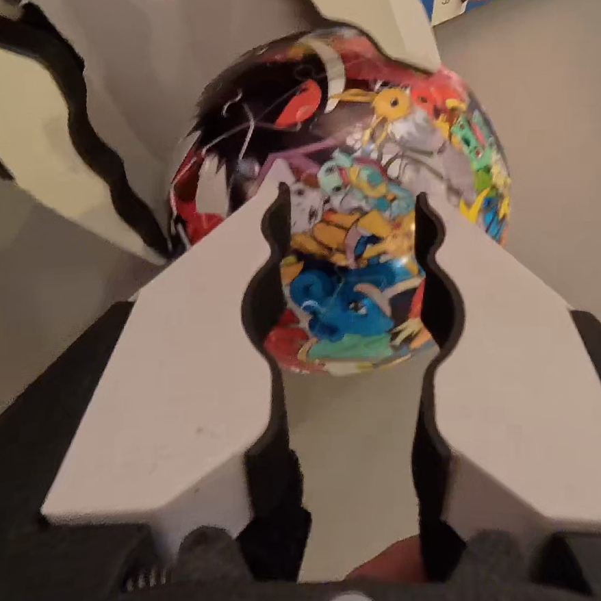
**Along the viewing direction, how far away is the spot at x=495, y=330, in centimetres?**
8.7

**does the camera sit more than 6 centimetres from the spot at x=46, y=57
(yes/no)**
Yes

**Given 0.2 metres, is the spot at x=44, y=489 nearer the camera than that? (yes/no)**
Yes

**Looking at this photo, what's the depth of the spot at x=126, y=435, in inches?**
3.0

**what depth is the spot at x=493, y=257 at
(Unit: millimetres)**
103

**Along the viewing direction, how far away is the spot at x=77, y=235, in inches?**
11.6

